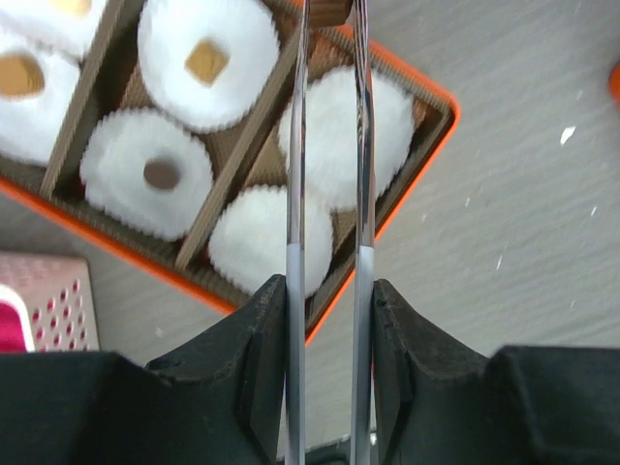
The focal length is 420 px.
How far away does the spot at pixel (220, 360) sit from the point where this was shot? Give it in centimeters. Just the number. 7.6
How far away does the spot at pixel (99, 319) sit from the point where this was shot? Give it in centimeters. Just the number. 38.2
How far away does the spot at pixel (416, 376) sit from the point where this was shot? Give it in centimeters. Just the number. 6.9
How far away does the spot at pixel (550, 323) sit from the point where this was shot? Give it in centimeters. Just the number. 33.4
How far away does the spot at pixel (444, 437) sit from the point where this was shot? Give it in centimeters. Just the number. 5.5
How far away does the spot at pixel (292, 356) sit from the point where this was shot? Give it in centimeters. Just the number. 12.7
